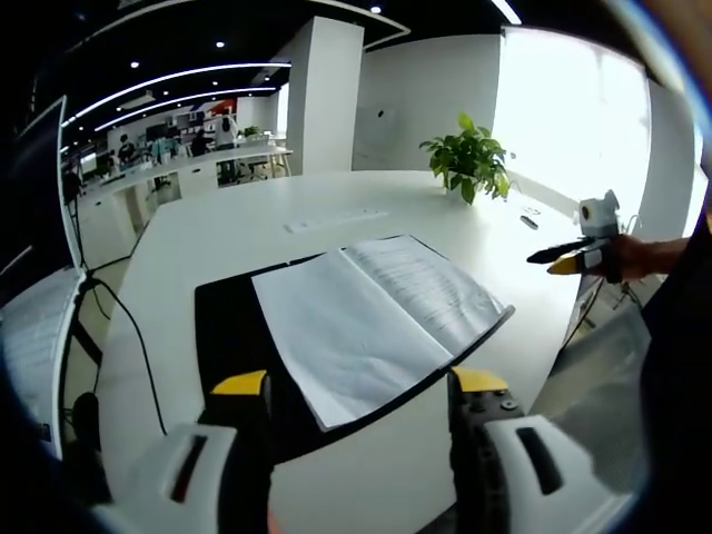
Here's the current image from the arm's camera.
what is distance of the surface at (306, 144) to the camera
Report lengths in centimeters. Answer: 252.1 centimeters.
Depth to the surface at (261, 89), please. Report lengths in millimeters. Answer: 4946 millimeters.
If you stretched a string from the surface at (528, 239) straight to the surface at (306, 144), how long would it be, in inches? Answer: 103.4 inches.
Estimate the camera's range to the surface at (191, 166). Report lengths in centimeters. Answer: 164.0 centimeters.
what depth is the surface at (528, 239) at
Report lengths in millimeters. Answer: 676 millimeters.
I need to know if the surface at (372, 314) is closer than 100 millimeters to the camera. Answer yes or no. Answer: No.
